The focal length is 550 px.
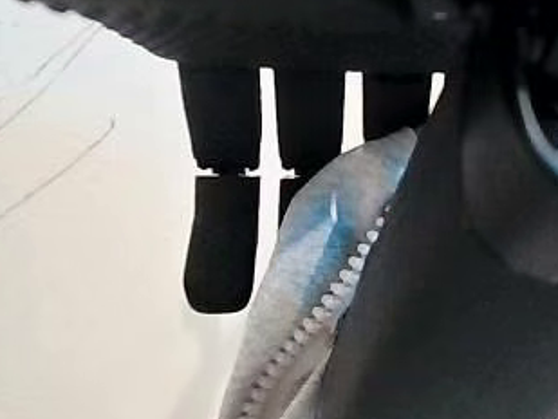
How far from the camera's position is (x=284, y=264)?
0.359ft

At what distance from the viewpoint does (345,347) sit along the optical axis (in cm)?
8.2

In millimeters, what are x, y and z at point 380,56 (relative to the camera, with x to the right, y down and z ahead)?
(14, -21, 78)

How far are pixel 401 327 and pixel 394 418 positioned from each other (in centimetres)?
1.7

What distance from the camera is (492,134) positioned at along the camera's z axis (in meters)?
0.052

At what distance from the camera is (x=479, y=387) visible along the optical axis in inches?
2.69

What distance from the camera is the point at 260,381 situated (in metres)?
0.106

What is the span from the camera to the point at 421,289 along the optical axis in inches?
2.56

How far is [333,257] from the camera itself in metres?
0.106

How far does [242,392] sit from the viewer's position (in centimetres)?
10.7

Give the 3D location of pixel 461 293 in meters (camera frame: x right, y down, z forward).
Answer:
(0.021, 0.010, 0.061)

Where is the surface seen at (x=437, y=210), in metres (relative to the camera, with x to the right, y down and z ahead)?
(0.018, 0.000, 0.060)

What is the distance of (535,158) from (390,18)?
0.074 feet

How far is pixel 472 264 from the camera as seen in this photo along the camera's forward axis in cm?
5.8
